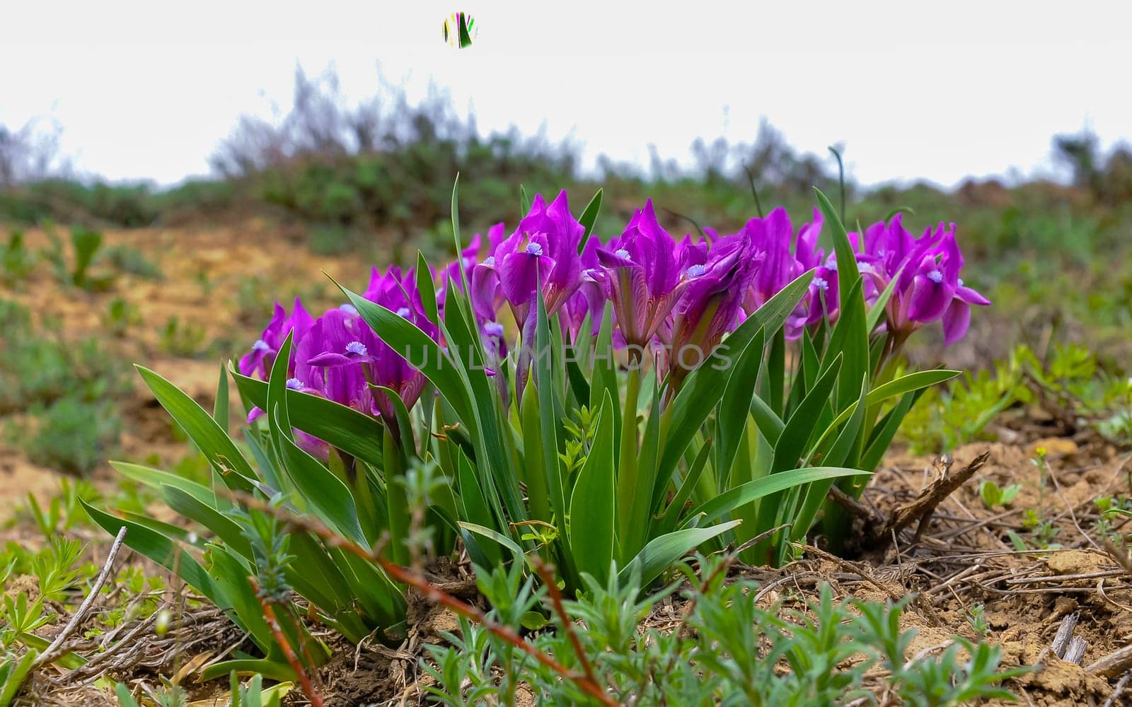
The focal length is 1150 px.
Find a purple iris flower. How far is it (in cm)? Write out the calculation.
Location: (367, 351)
Edge pixels: (335, 401), (412, 271)
Size in the image = √((412 - 335)² + (401 - 271)²) = 151 px
Real size ≈ 5.1 cm
Distance = focal length × real size / size in the image = 1150 × 5.1 / 151 = 38.8 cm
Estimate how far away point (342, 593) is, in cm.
39.4
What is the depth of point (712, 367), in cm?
37.6
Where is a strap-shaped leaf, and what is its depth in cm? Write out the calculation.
Location: (594, 505)
Edge pixels: (590, 573), (603, 405)
Size in the image = √((603 - 590)² + (573 - 405)²) = 169 px
Real size ≈ 5.3 cm
Distance = focal length × real size / size in the image = 1150 × 5.3 / 169 = 36.1 cm
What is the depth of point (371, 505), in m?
0.401
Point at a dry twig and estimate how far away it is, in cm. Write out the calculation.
Location: (83, 606)
Edge pixels: (41, 667), (124, 526)
Size in the image = √((124 - 41)² + (667 - 526)²) = 164 px
Real size ≈ 5.1 cm
Distance = focal length × real size / size in the image = 1150 × 5.1 / 164 = 35.8 cm
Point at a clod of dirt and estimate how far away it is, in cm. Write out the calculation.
Location: (1077, 563)
Edge pixels: (1046, 563), (1111, 563)
Size in the image = 1111 - 1046 = 65 px
Real size ≈ 2.3 cm
Distance = focal length × real size / size in the image = 1150 × 2.3 / 65 = 40.7 cm
